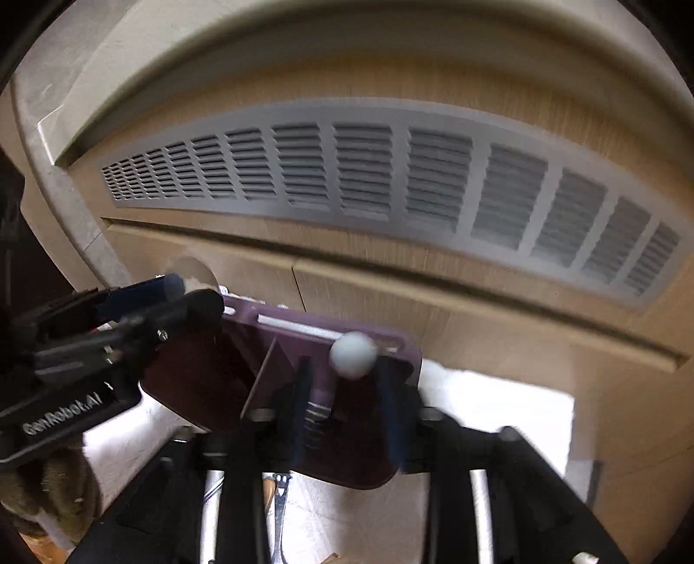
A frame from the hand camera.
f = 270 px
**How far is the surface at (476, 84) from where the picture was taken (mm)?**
74 mm or so.

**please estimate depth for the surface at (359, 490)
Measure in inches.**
Its depth is about 7.0 in.

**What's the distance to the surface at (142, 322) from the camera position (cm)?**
9.0 cm.

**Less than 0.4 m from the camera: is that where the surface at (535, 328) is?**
yes

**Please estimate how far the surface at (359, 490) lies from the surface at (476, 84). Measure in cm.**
Roughly 27.3 cm in a straight line.

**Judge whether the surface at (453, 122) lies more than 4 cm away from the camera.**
yes

